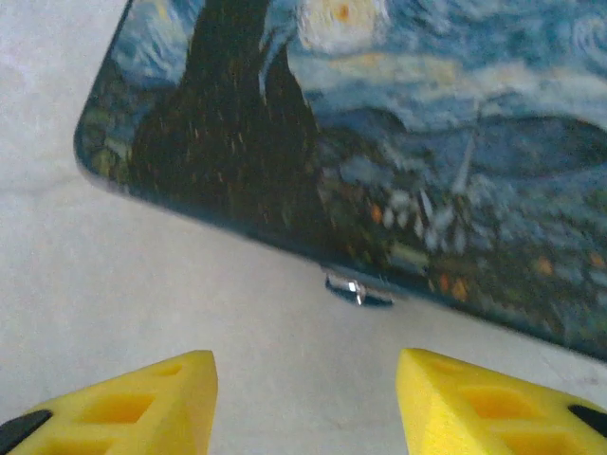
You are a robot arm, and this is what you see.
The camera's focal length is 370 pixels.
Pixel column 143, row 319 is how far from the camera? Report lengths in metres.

0.169 metres.

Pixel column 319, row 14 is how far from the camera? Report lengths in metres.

0.093 metres.

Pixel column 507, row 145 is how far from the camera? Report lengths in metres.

0.081 metres.

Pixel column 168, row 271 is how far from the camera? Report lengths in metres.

0.170 metres.

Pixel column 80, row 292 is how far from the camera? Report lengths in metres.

0.176 metres.

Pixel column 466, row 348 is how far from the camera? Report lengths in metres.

0.145 metres.

